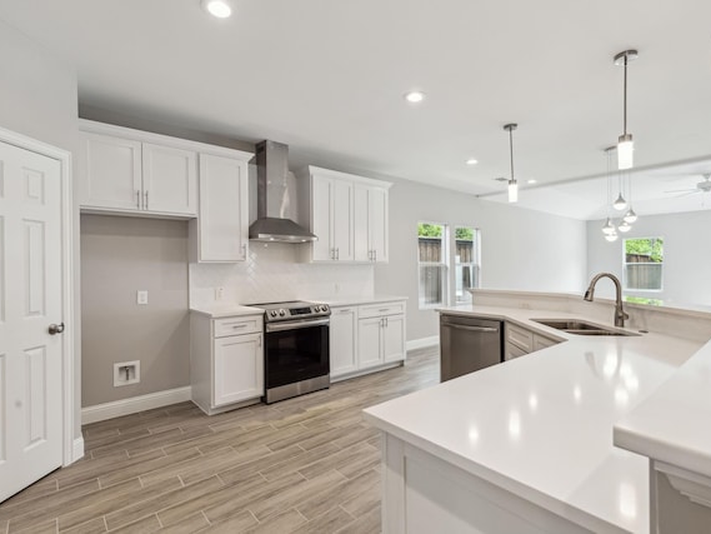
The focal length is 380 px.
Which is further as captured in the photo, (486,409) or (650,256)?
(650,256)

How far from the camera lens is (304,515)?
2058 millimetres

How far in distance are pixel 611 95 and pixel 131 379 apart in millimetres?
4768

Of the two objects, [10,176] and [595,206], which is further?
[595,206]

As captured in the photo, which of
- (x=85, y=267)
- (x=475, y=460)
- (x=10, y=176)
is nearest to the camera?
(x=475, y=460)

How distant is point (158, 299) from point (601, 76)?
13.5 feet

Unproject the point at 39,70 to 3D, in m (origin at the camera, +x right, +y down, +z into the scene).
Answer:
(-1.99, -1.23, 2.35)

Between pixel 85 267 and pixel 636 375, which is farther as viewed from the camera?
pixel 85 267

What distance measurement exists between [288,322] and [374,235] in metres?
1.89

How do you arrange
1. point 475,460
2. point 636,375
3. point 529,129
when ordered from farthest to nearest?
point 529,129, point 636,375, point 475,460

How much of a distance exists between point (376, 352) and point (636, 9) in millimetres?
3799

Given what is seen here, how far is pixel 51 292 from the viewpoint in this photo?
7.90 feet

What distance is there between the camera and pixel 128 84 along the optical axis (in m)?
2.85

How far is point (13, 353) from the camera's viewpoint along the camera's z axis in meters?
2.17

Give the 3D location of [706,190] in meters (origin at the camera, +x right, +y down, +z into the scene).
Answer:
(5.68, -1.23, 6.26)

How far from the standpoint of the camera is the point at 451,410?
1191 millimetres

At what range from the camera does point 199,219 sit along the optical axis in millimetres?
3547

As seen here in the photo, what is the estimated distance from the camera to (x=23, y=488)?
223cm

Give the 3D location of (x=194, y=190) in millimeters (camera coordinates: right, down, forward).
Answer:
(-1508, -711, 3517)

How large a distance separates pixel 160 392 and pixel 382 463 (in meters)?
3.17

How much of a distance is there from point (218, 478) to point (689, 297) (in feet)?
33.3

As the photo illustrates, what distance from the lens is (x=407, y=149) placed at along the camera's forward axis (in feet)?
14.8

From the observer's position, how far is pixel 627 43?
2.37 m
